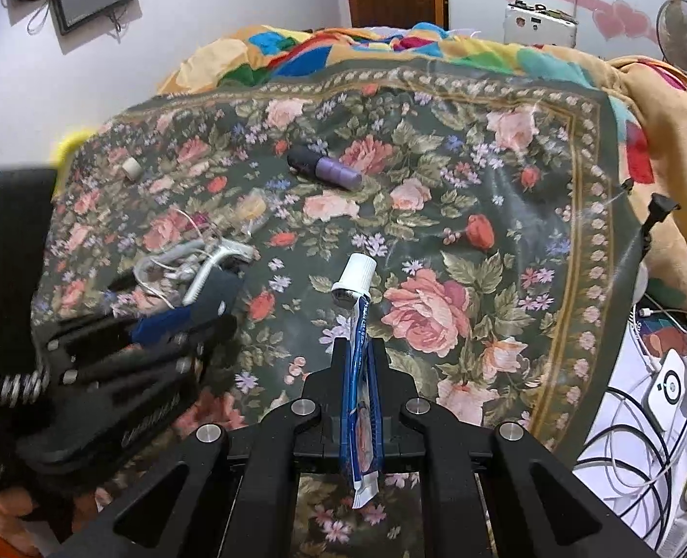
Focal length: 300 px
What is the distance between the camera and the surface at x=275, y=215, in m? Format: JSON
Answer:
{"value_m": 0.255}
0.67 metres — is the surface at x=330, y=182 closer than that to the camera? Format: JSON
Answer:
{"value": true}
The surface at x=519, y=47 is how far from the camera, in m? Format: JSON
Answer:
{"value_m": 0.249}
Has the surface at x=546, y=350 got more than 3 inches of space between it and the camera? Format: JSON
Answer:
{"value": true}
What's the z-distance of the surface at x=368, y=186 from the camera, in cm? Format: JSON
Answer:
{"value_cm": 25.8}
